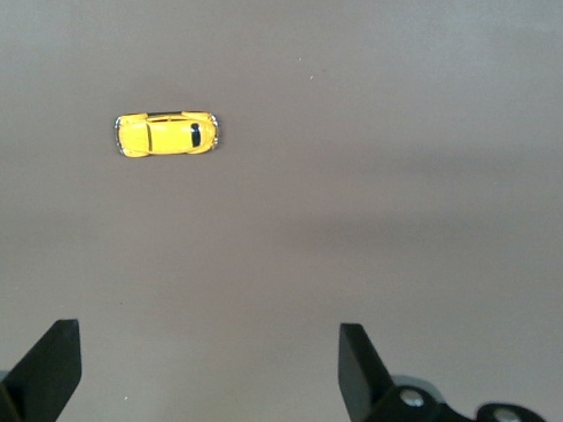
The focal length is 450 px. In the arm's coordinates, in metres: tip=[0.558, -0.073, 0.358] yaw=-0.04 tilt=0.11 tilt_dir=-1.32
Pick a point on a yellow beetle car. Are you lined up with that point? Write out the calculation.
Yellow beetle car: pixel (143, 134)
Going straight down, the gripper lands at: (219, 155)
Error right in the picture ≈ -0.080 m
Error up in the picture ≈ 0.029 m
Picture right, in the arm's axes = (cos(yaw), sin(yaw)) = (cos(-0.04), sin(-0.04)) = (0.999, -0.040)
Picture up, in the arm's axes = (-sin(yaw), cos(yaw)) = (0.040, 0.999)
Move = error right × picture right + error up × picture up = -0.080 × (0.999, -0.040) + 0.029 × (0.040, 0.999) = (-0.079, 0.032) m
New position = tip + move = (0.558, -0.073) + (-0.079, 0.032) = (0.479, -0.041) m
Length of the move = √((-0.079)² + 0.032²) = 0.085 m
Lined up (within 0.02 m)? 0.085 ≥ 0.02, so no
